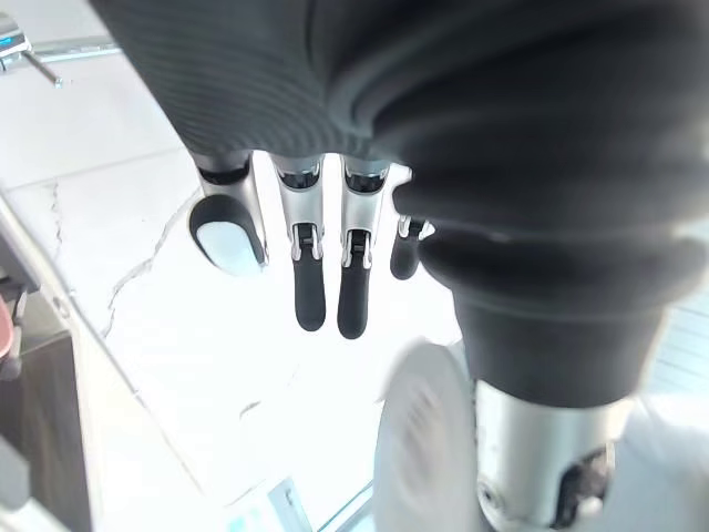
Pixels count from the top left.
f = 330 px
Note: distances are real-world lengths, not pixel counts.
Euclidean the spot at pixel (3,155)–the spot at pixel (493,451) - 62.6 centimeters
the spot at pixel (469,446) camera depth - 10.9 centimeters
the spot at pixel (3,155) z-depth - 41.9 centimeters
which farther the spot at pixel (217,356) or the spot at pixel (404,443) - The spot at pixel (217,356)
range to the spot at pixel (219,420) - 78.2 centimeters
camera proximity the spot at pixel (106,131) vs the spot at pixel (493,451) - The spot at pixel (493,451)
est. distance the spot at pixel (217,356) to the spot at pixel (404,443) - 68.1 centimeters
